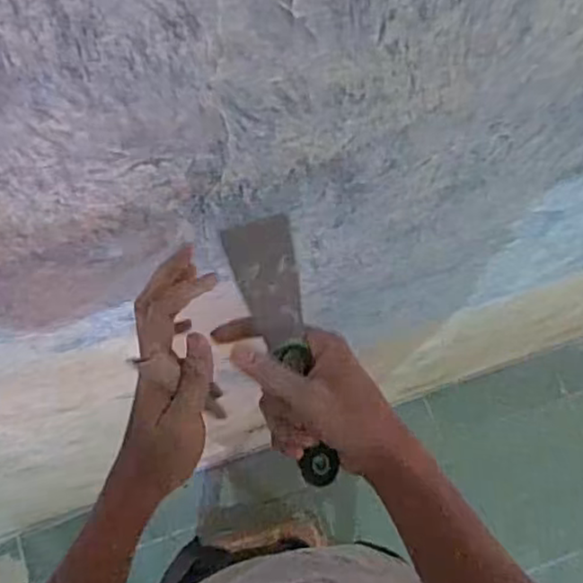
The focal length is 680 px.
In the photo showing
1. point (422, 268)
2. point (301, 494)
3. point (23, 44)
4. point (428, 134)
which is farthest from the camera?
point (301, 494)

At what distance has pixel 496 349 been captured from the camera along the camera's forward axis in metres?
1.925

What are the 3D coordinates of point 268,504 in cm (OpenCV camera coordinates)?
(-6.3, 57.9, 182.6)

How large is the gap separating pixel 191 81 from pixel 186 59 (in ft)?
0.061

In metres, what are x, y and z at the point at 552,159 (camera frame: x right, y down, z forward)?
(0.263, -0.132, 0.695)

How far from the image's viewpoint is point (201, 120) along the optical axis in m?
0.432

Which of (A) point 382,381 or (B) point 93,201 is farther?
(A) point 382,381

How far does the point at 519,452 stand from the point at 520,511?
17.4cm

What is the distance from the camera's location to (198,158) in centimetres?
46.9

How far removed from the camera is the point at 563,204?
83.3 cm

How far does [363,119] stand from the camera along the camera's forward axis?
19.49 inches

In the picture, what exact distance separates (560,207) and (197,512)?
1.339 m

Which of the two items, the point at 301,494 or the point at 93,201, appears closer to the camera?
the point at 93,201

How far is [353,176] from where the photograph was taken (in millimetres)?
570

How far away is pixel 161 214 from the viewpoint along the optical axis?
0.523 m

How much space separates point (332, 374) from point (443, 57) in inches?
8.83

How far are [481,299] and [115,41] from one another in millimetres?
877

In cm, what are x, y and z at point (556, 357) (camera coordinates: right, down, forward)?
(76.5, 19.3, 197.0)

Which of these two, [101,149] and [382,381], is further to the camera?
[382,381]

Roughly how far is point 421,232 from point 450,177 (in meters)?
0.127

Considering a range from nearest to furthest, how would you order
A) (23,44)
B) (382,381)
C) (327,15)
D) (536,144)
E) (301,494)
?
(23,44)
(327,15)
(536,144)
(382,381)
(301,494)

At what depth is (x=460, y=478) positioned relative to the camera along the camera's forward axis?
1983 mm

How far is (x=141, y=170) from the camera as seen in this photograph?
460 millimetres
